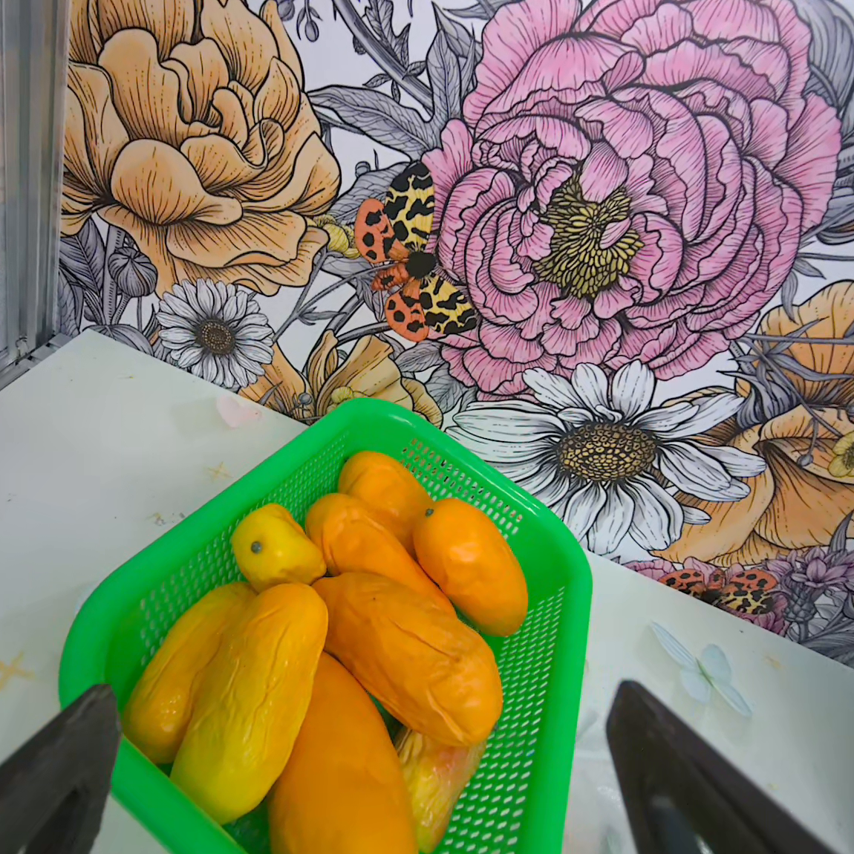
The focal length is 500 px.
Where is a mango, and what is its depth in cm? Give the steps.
Pixel: (405, 655)
Opposite edges: (322, 579), (495, 725)
Size in the image = √((495 - 322)² + (725 - 579)²) = 226 px
True size ≈ 13.8 cm
Depth = focal length × true size / size in the image = 500 × 13.8 / 226 = 30.5 cm
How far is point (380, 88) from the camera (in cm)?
39.9
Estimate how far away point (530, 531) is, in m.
0.47
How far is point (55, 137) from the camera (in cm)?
43.1
